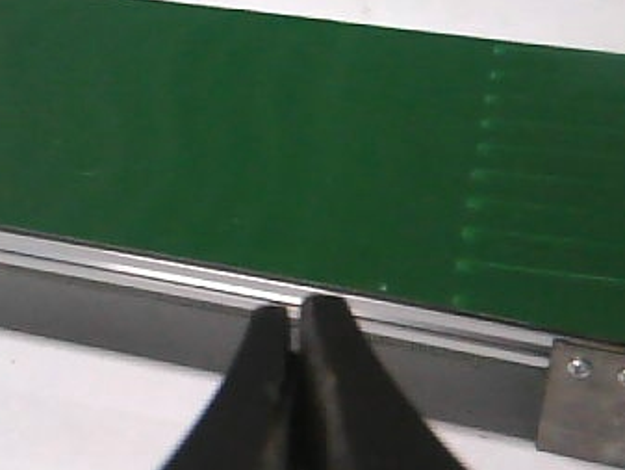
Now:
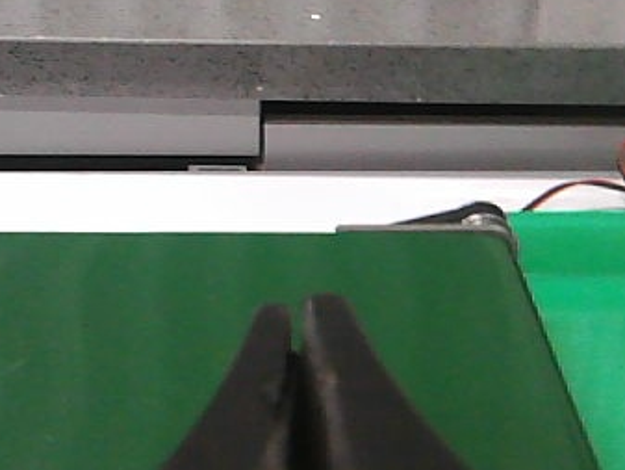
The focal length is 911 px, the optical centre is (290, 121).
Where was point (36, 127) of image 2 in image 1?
out of view
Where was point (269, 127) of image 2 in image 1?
out of view
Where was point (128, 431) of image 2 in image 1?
[453, 236]
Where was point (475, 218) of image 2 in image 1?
out of view
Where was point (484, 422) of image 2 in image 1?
out of view
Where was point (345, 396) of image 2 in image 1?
on the gripper
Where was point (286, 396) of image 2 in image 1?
on the gripper
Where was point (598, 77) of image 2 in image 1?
out of view
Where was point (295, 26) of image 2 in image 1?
out of view
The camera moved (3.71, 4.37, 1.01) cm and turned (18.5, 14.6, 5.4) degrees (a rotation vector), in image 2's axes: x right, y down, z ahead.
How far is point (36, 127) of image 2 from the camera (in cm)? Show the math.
Same point in image 1: out of view, so can't triangulate
Depth by eye ≈ 57.8 cm
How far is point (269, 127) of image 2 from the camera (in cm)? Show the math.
Same point in image 1: out of view, so can't triangulate
Depth by eye ≈ 58.3 cm
